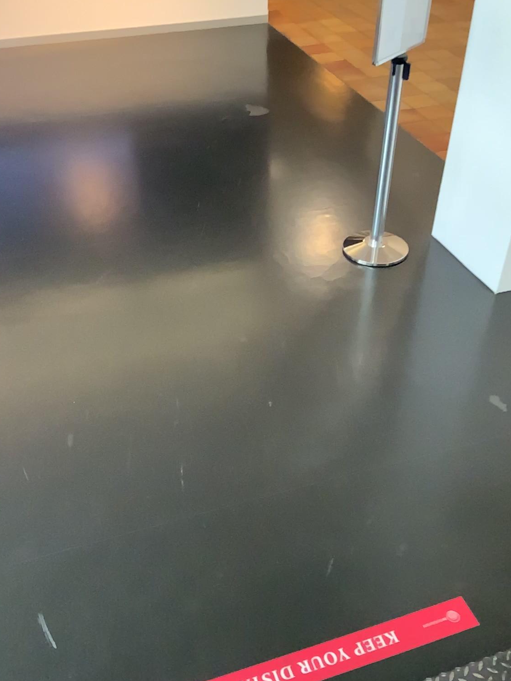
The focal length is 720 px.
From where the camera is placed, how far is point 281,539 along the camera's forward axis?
98.1 inches

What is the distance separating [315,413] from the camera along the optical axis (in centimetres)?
297

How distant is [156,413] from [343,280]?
4.23ft

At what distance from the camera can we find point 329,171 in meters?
4.70

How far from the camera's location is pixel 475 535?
252cm

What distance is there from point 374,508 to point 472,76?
2091 mm

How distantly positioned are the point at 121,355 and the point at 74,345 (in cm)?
24

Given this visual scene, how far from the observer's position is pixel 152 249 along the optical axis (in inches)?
154

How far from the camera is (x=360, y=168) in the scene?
15.6 ft

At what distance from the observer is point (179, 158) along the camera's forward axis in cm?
491

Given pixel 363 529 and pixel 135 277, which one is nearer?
pixel 363 529

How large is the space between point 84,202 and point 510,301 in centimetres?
251

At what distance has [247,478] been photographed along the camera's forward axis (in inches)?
106

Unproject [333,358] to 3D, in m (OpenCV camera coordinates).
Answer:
(0.34, 0.08, 3.23)

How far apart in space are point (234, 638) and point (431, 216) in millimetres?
2777

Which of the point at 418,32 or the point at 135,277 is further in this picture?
the point at 135,277

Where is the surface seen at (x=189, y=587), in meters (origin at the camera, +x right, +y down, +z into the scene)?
(-0.21, 0.78, 2.34)

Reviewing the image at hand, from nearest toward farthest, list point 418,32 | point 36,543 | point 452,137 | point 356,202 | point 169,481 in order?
point 36,543
point 169,481
point 418,32
point 452,137
point 356,202

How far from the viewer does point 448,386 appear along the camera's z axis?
3099 mm

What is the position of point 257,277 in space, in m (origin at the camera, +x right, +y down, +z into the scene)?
(0.01, -0.33, 3.73)

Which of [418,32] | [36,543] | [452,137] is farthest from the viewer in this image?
[452,137]

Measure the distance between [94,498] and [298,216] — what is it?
7.33 ft

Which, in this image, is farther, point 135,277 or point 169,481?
point 135,277
